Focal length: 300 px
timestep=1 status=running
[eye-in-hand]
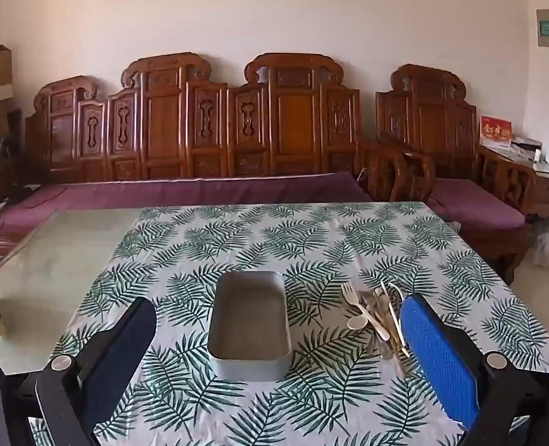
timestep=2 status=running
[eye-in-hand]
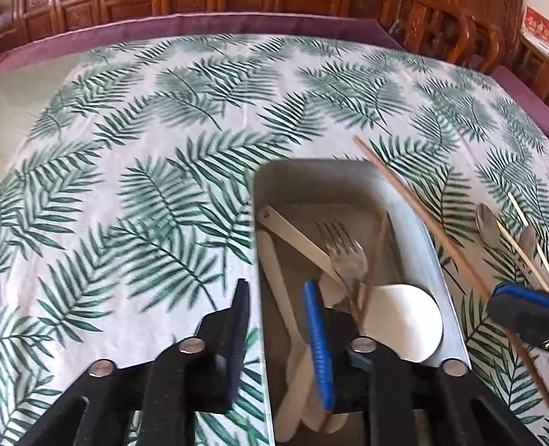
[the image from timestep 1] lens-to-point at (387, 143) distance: 1.5 meters
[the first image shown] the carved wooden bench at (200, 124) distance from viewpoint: 1.5 meters
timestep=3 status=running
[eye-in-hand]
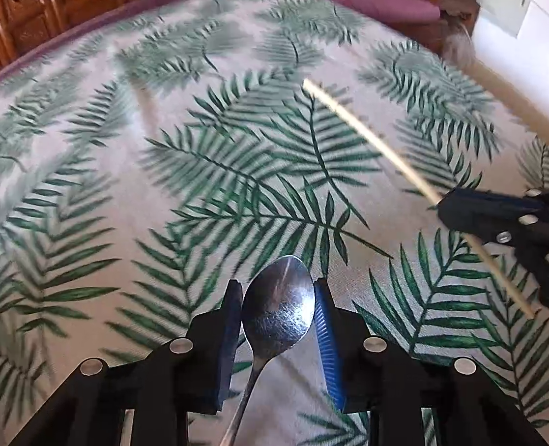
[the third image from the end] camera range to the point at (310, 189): 1.4 meters
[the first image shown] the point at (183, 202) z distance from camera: 1.3 meters
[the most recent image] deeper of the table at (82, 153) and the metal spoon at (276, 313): the table
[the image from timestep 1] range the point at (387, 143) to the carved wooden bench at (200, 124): 1.0 meters
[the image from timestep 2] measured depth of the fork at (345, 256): 0.2 meters
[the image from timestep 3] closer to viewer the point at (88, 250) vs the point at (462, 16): the point at (88, 250)
